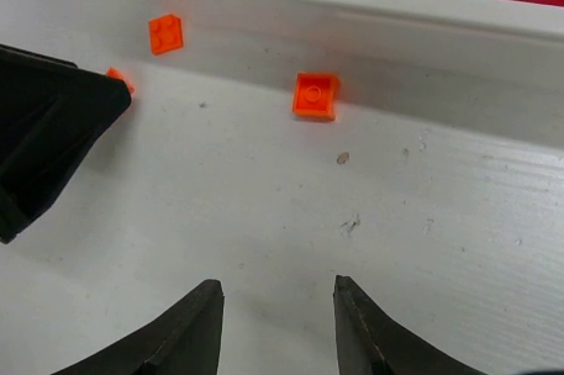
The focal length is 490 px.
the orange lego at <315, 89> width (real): 1.6 centimeters
